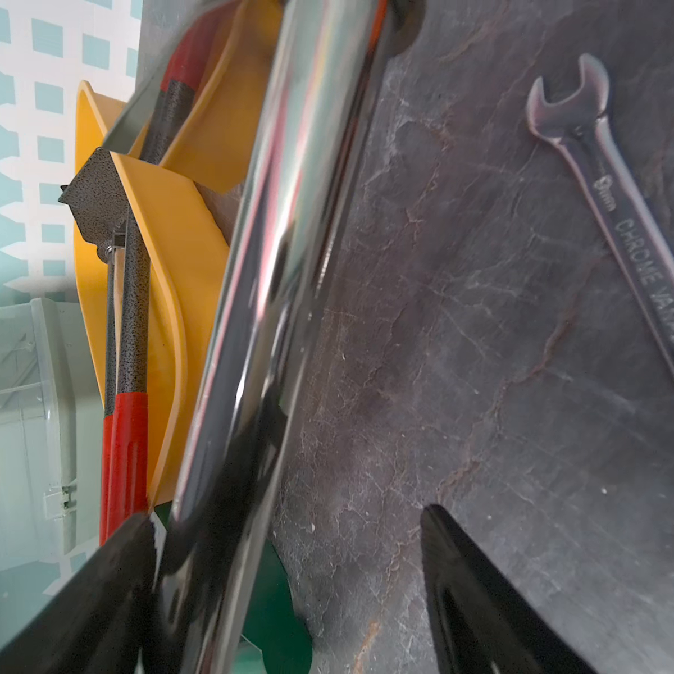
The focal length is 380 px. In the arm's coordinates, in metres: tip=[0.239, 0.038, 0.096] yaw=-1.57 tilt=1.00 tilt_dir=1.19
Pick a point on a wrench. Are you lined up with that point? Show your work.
Wrench: at (664, 279)
Spot straight below the gripper: (479, 447)
Gap right in the picture ≈ 0.045 m
Gap up in the picture ≈ 0.061 m
Picture right, in the arm's axes = (cos(yaw), sin(yaw)) = (cos(-1.57), sin(-1.57)) = (0.001, -1.000)
Picture up, in the arm's axes = (-sin(yaw), cos(yaw)) = (1.000, 0.001)
Move = gap right × picture right + gap up × picture up = 0.045 × (0.001, -1.000) + 0.061 × (1.000, 0.001) = (0.061, -0.045) m
Target = tip + move = (0.239, 0.038) + (0.061, -0.045) = (0.300, -0.007) m
Distance to move = √(0.061² + (-0.045)²) = 0.076 m
Lined up (within 0.02 m)? 0.076 ≥ 0.02, so no
